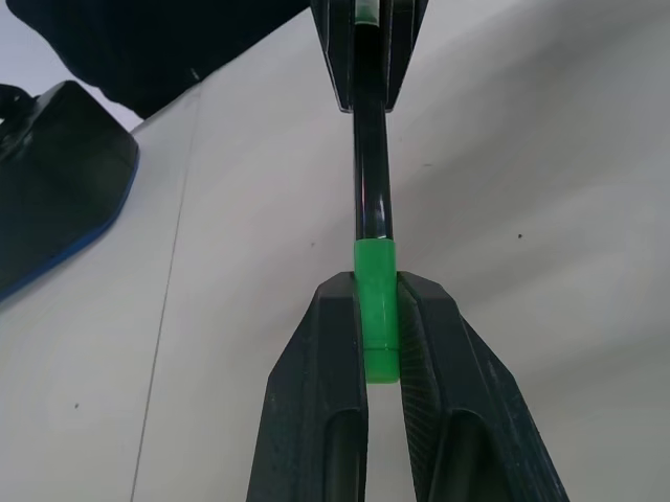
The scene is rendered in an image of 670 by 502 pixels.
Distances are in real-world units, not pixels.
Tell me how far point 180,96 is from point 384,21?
565mm

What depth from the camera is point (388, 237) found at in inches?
3.97

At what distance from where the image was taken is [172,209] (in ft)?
1.243

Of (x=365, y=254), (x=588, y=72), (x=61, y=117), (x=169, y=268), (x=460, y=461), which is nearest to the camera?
(x=460, y=461)

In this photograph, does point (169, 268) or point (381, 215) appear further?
point (169, 268)

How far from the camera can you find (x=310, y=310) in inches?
3.12

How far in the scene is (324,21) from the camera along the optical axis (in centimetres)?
11.4

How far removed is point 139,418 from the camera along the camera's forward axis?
0.769 feet

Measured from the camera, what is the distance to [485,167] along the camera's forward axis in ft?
0.696

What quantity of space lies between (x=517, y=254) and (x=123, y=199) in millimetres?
415

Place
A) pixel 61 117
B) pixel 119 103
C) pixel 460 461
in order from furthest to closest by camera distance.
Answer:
pixel 119 103 > pixel 61 117 > pixel 460 461

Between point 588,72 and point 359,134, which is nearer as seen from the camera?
point 359,134

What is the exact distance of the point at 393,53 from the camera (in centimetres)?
11.3

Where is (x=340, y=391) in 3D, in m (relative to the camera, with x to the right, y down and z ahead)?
(0.001, 0.021, 0.061)

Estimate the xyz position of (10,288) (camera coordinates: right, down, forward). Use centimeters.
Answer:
(-34.8, 3.8, 43.6)

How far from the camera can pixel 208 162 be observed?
0.402 meters

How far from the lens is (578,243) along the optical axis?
0.164m

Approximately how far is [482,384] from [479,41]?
0.292 metres

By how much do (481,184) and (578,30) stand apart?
12.6 centimetres

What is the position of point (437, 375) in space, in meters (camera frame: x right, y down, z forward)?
(0.016, 0.019, 0.064)

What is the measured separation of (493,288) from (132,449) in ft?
0.676

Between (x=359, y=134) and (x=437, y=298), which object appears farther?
(x=359, y=134)

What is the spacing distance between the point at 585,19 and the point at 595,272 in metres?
0.182
